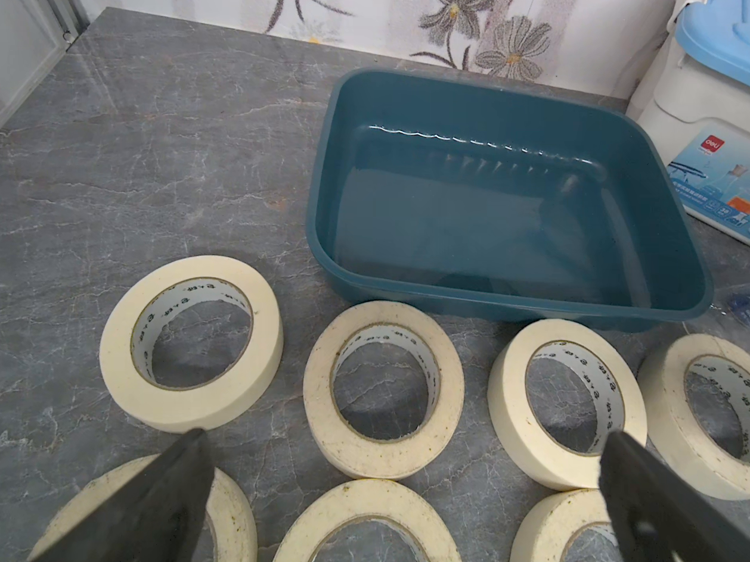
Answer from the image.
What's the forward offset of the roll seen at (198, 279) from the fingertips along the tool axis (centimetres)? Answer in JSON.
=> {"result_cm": 19.4}
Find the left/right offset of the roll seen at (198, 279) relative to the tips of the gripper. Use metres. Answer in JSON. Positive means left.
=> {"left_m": 0.156}
